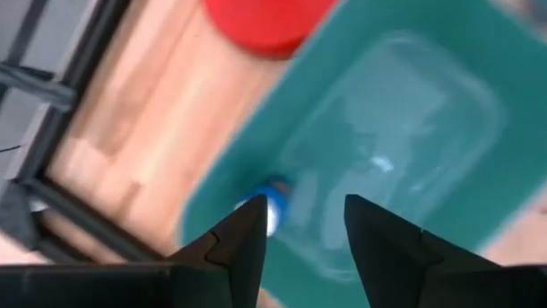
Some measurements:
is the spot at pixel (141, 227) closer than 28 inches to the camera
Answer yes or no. Yes
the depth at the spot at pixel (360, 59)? 10.7 inches
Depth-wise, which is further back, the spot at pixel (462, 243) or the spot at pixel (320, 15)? The spot at pixel (320, 15)
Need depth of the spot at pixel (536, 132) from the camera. 8.9 inches
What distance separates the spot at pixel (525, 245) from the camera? 10.5 inches
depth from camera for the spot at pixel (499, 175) 9.0 inches
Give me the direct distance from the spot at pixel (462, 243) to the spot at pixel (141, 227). 12.3 inches
